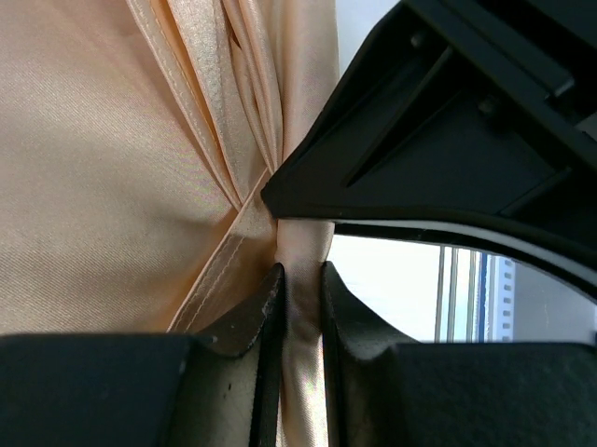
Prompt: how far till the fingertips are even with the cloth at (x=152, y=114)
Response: 2.8 cm

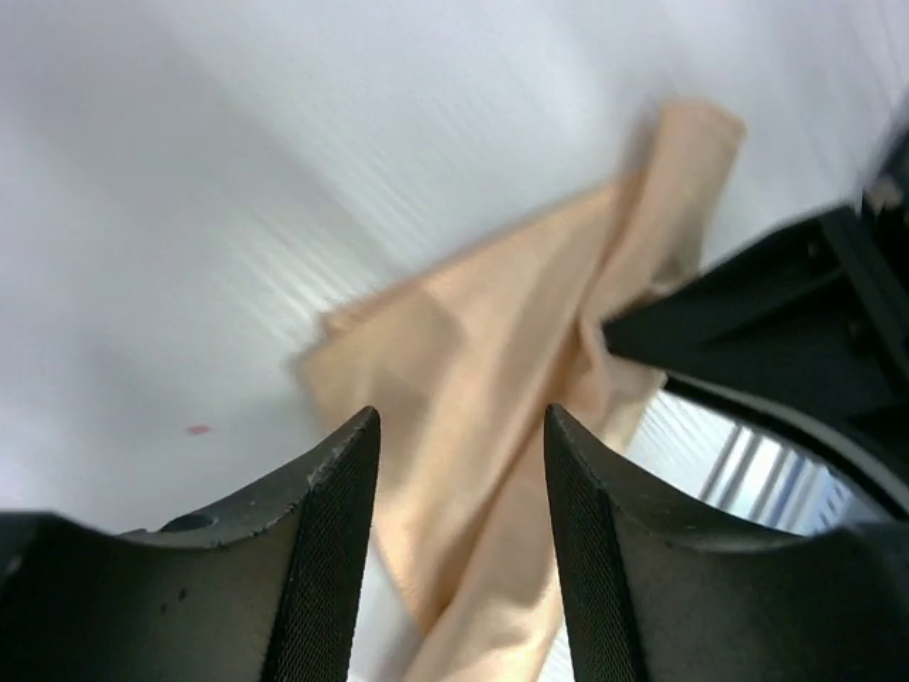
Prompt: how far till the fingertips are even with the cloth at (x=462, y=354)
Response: 4.1 cm

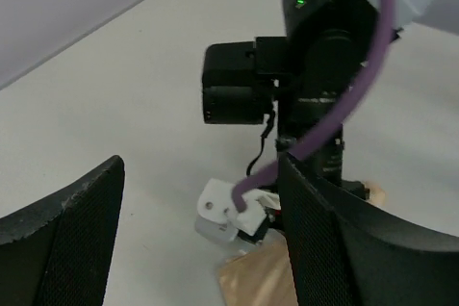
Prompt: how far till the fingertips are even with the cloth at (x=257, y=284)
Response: 3.0 cm

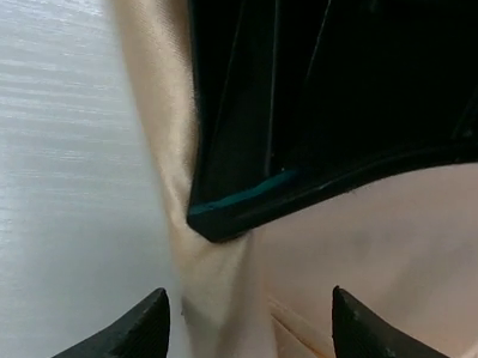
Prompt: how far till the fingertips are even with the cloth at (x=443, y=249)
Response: 3.9 cm

